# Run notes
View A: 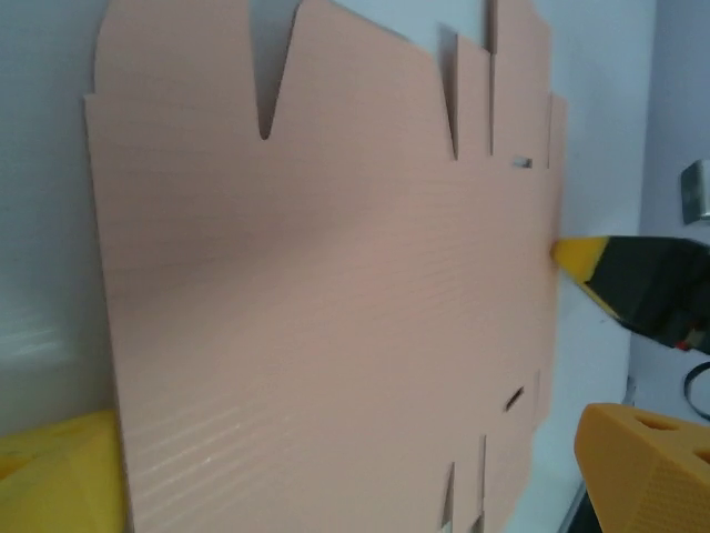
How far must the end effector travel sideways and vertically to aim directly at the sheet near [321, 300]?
You'd go 1.2 cm to the left and 0.3 cm up.
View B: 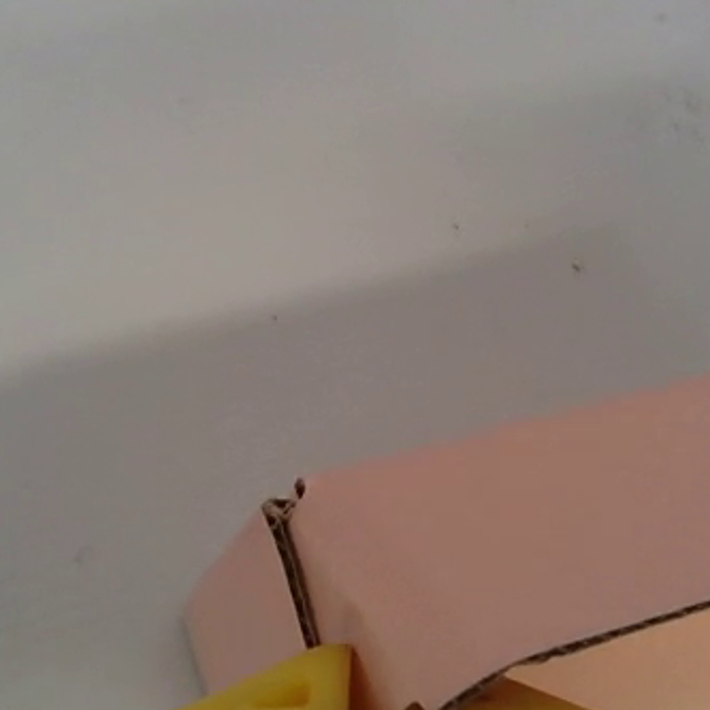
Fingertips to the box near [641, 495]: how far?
4.2 cm from the fingertips.
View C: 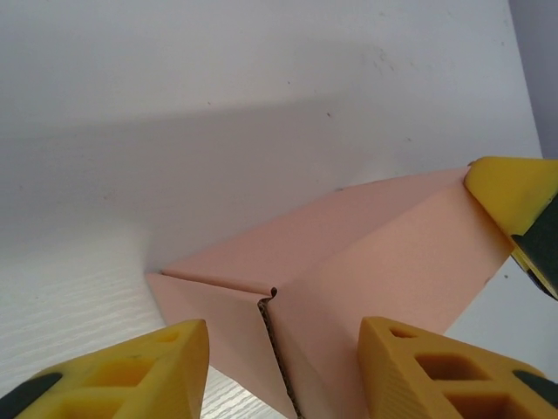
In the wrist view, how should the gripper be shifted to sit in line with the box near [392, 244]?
3.9 cm to the right and 0.7 cm up in the gripper's own frame.
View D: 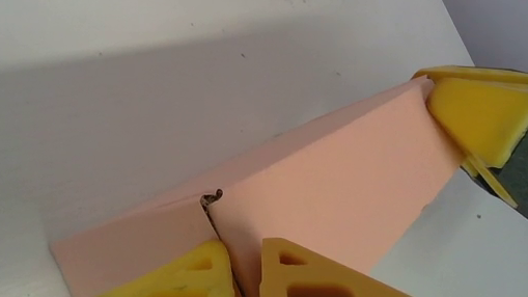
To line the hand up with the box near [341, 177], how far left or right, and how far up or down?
You'd go 2.9 cm to the right and 0.4 cm up.
